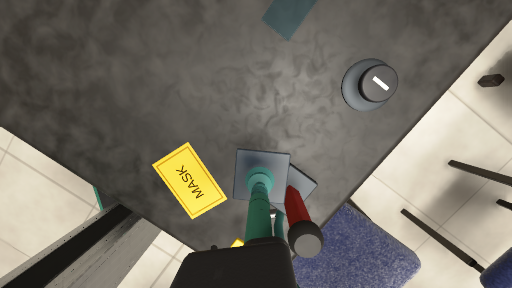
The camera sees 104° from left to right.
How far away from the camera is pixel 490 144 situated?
1128 mm

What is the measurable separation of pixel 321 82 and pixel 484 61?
1311 mm

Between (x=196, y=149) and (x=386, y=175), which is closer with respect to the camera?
(x=196, y=149)

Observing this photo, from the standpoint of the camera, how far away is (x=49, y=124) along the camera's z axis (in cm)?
39.2

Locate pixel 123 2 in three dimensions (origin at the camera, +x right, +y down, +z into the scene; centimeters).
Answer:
(-22.9, -24.5, 34.7)

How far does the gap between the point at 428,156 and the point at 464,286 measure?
0.95 m

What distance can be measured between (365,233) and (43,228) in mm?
1882

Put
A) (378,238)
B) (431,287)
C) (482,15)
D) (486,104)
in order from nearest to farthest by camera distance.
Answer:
(482,15) < (378,238) < (486,104) < (431,287)

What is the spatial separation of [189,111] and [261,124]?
0.455 feet

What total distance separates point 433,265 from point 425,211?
0.39 metres

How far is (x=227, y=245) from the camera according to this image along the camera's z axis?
434mm

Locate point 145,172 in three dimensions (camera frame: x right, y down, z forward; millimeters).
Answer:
(-224, 58, 406)

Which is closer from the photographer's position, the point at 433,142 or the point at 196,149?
the point at 196,149

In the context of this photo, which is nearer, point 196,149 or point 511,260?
point 196,149

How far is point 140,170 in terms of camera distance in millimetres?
406

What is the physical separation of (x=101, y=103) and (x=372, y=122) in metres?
0.51

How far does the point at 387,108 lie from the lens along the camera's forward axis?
1.212 feet

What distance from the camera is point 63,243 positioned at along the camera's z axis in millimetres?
635

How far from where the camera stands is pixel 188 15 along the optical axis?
13.71 inches

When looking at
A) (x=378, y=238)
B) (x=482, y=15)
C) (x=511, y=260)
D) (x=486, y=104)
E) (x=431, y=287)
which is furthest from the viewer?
(x=431, y=287)

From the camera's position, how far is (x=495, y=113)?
3.594 feet

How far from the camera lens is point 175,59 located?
1.190ft

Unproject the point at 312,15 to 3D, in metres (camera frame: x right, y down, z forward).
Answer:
(0.097, -0.220, 0.343)
